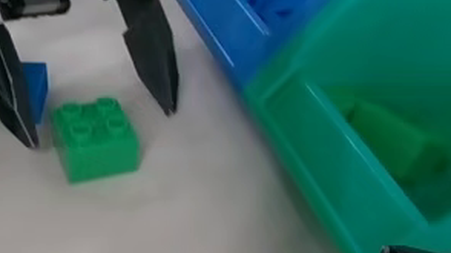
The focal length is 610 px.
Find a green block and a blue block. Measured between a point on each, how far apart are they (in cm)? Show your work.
Green block: at (94, 137), depth ≈ 25.9 cm
Blue block: at (37, 71), depth ≈ 28.2 cm
Difference in the image plane ≈ 4.5 cm
Depth difference = 28.2 - 25.9 = 2.3 cm
Straight-line distance = √(difference in the image plane² + depth difference²) = √(4.5² + 2.3²) = 5.1 cm
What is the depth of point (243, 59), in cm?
27.6
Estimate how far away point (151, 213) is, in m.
0.254
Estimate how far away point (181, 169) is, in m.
0.274
